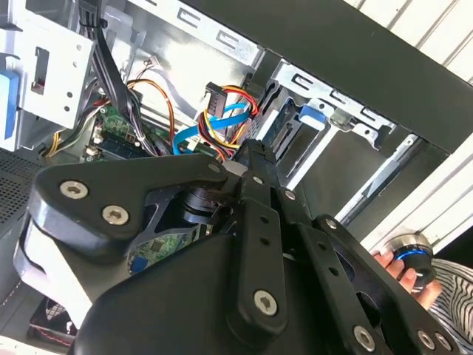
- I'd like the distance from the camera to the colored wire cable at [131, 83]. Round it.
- around 12 inches
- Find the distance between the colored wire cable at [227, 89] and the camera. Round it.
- around 8 inches
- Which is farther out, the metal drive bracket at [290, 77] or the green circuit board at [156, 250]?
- the green circuit board
